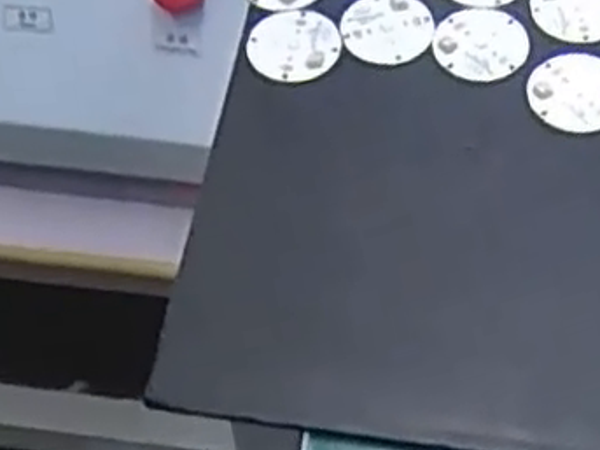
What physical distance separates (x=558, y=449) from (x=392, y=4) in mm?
209

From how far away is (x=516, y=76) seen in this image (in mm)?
479

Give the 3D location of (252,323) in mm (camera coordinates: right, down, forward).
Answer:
(-17, 36, 423)

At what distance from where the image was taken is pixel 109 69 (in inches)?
25.82

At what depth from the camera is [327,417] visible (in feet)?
1.313

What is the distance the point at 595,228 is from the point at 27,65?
358 mm

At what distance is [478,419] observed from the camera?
15.77 inches

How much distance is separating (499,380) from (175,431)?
24.92 inches

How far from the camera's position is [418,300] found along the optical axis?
42.7 cm

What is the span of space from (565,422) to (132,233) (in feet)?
1.435

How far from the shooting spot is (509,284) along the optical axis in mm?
432

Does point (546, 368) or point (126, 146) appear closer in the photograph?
point (546, 368)

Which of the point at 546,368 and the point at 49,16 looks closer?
the point at 546,368

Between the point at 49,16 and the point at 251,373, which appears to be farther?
the point at 49,16

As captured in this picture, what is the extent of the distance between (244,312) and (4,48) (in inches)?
12.28

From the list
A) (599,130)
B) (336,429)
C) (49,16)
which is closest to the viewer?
(336,429)

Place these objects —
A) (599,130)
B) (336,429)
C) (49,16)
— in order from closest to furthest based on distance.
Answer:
(336,429), (599,130), (49,16)

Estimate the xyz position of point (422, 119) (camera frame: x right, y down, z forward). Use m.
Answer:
(0.049, -0.042, 0.471)

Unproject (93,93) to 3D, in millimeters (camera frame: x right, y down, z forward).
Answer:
(-116, -74, 659)

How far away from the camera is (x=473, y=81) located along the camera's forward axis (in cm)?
48.0

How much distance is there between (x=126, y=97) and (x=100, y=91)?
15 millimetres

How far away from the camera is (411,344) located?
0.417m

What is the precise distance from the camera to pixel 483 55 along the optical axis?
0.484 m
